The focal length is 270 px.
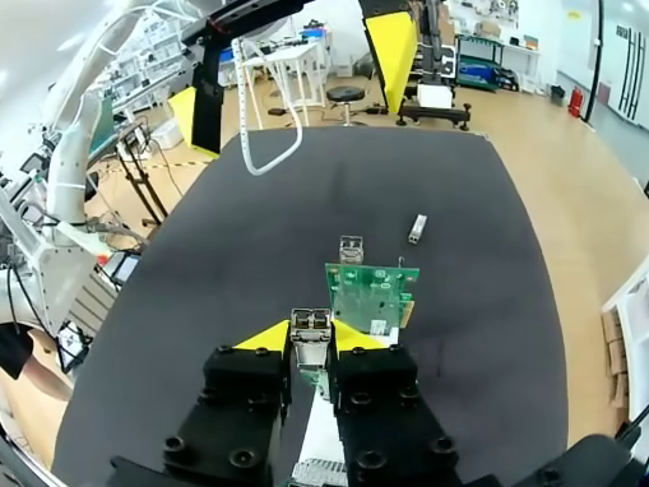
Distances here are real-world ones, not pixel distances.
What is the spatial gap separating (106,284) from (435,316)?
0.79 metres

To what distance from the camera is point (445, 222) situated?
39.4 centimetres

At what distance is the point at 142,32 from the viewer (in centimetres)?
288.0

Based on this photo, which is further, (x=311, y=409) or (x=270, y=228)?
(x=270, y=228)

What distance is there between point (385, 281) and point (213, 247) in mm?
316

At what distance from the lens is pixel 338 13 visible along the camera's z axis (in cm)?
274.7

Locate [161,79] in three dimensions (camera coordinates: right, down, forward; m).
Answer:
(-1.968, -1.936, 2.352)

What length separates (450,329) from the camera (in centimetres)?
28.5

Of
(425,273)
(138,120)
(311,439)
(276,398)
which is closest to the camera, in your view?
(276,398)

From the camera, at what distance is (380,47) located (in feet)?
0.26

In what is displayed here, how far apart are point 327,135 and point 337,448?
608 millimetres

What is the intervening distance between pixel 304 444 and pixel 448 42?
149.40 inches

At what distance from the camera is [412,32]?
7.7 centimetres

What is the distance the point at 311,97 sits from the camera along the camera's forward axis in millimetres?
2709

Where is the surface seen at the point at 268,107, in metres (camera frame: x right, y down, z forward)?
(-0.655, -1.578, 2.815)

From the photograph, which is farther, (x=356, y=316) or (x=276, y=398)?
(x=356, y=316)

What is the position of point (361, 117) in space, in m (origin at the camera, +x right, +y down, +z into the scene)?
(0.364, -1.214, 2.402)

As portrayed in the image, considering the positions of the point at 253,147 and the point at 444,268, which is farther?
the point at 253,147

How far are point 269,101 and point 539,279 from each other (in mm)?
3376

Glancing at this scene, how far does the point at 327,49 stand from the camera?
2989 mm

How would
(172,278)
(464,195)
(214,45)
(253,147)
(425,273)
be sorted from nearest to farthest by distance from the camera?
(214,45) → (425,273) → (172,278) → (464,195) → (253,147)

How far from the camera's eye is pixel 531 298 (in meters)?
0.28

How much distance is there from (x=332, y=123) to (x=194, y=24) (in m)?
2.50
